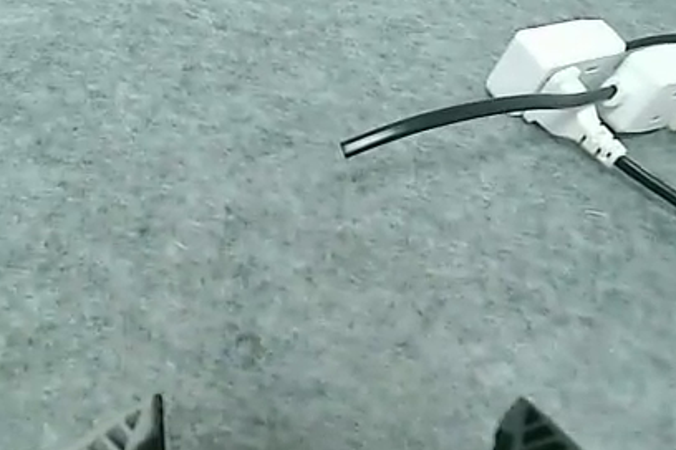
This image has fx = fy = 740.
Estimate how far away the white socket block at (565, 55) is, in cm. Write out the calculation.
Physical size ≈ 4.8 cm
Endpoints: (500, 62), (623, 49)
Apparent size = √((623 − 500)² + (62 − 49)²) = 124 px
Distance = focal length × physical size / apparent size = 740 × 4.8 / 124 = 28.6 cm
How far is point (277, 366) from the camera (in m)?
0.210
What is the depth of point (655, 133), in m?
0.317
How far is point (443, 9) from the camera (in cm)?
35.9
